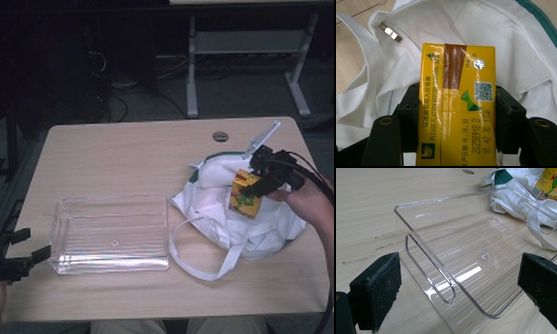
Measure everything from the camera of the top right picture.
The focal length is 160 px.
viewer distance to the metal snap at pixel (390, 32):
20.1 centimeters
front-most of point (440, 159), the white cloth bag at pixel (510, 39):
Point (440, 159)
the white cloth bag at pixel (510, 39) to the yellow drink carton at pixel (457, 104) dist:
16.3 centimeters
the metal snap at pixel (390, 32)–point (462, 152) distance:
18.0 centimeters
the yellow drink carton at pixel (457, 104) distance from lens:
7.7 centimeters
